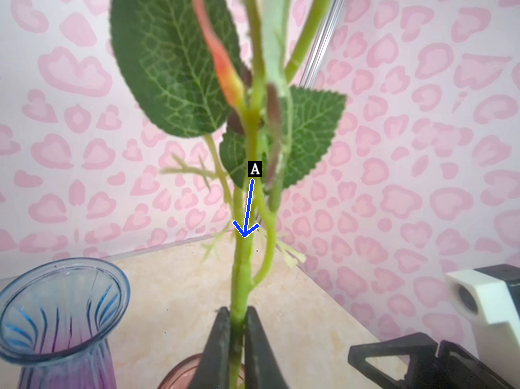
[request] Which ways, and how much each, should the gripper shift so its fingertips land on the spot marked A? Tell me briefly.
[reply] Approximately 2 millimeters to the right, 39 millimeters up and 2 millimeters forward.
